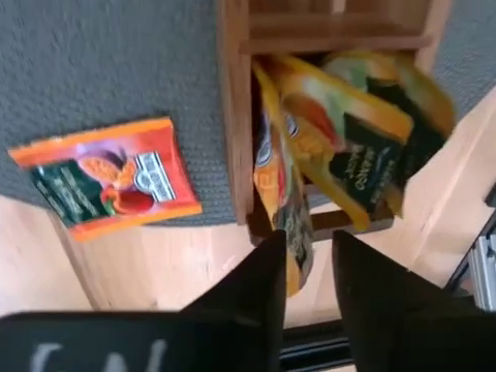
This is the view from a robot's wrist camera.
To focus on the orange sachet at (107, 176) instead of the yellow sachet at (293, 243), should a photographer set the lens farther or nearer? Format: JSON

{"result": "farther"}

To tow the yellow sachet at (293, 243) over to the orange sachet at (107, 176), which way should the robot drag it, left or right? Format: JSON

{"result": "left"}

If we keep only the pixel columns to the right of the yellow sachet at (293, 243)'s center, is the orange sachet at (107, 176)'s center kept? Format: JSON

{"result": "no"}

